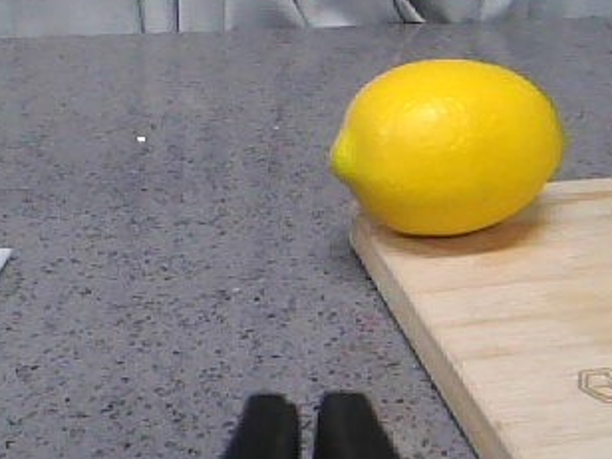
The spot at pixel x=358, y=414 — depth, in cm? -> 10.5 centimeters.
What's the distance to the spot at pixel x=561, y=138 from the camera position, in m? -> 0.362 meters.
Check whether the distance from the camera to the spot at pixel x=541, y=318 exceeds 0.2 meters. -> Yes.
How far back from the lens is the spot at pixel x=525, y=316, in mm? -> 320 millimeters.
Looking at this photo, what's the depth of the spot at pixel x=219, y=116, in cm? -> 53.4 centimeters.
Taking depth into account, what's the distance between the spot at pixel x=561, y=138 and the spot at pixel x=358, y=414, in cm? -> 27.7 centimeters.
